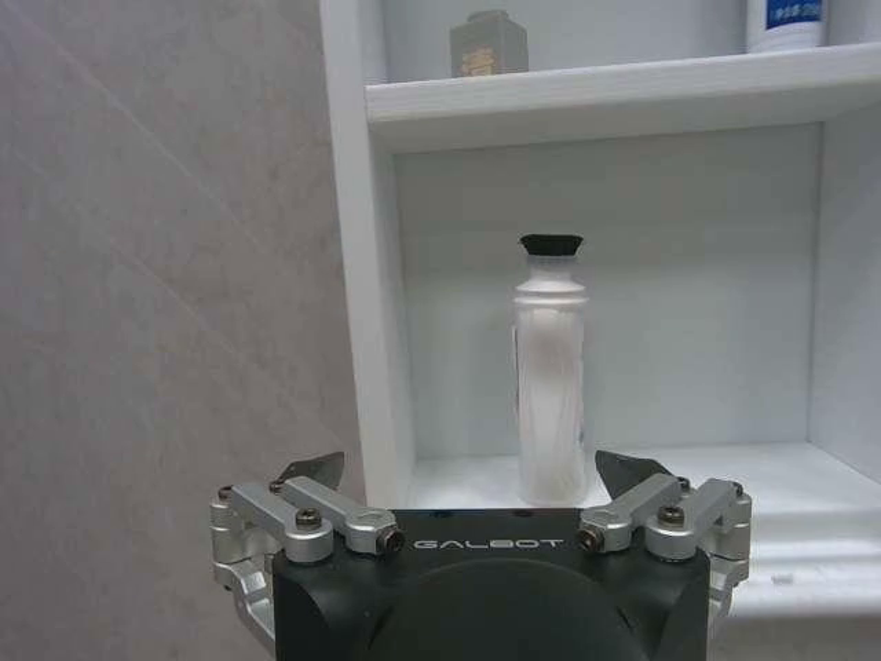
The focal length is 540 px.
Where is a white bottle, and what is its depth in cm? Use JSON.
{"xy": [549, 379], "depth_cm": 28.5}
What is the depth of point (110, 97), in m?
0.36
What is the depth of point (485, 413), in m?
0.37
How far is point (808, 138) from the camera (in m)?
0.33
